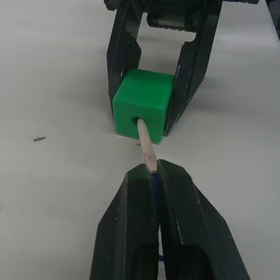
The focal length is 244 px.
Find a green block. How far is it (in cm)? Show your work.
Location: (142, 109)
Edges: (113, 99), (168, 109)
Size in the image = √((168 − 113)² + (109 − 99)²) = 56 px
True size ≈ 3.0 cm
Depth = focal length × true size / size in the image = 244 × 3.0 / 56 = 13.1 cm
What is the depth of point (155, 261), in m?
0.060
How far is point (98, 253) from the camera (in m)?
0.060
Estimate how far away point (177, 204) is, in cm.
6.6
